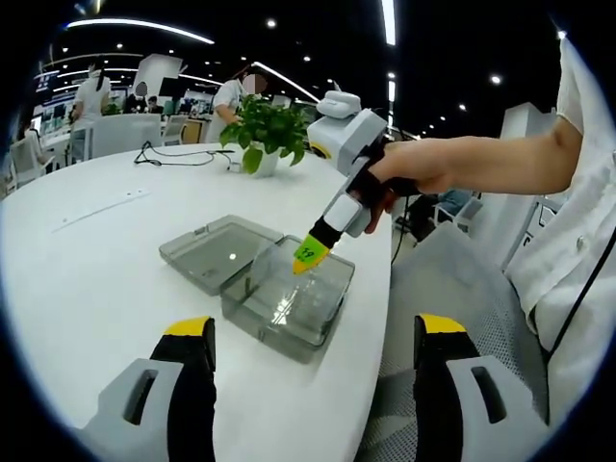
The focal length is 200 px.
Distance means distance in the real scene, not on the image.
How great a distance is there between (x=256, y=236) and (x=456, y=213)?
245.5 cm

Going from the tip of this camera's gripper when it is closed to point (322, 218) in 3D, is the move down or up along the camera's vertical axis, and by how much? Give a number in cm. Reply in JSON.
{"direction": "up", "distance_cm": 7.0}

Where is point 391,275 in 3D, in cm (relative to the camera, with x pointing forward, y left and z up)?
(39.5, -16.5, -9.5)

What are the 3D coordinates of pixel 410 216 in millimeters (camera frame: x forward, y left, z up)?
(2807, -1484, 215)

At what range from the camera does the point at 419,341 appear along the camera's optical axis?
0.262 feet

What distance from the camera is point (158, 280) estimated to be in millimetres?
202

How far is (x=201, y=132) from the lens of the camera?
3840 mm

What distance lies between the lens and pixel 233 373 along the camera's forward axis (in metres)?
0.145

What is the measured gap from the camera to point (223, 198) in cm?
46.8

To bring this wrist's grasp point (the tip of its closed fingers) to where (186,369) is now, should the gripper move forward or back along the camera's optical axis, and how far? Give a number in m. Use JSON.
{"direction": "back", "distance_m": 0.065}

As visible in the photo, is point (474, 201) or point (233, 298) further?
point (474, 201)

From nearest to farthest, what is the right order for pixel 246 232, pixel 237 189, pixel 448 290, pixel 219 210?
1. pixel 448 290
2. pixel 246 232
3. pixel 219 210
4. pixel 237 189

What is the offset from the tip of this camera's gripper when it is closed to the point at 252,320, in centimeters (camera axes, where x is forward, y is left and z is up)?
(5.8, 6.0, -2.7)

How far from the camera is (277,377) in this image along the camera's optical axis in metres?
0.156

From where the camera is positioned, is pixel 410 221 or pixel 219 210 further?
pixel 410 221

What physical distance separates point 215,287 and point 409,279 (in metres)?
0.316

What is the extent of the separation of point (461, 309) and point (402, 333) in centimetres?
9.2

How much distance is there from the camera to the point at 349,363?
191mm

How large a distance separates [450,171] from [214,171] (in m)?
0.694

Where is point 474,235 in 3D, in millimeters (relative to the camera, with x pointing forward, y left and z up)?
(1876, -1974, -61)

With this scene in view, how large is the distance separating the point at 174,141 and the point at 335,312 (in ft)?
10.026

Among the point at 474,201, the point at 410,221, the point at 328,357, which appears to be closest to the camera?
the point at 328,357

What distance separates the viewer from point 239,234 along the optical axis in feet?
1.041

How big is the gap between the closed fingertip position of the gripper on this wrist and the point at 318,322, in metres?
0.132

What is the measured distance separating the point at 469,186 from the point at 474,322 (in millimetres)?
160

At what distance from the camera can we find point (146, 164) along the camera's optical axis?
1.771 ft
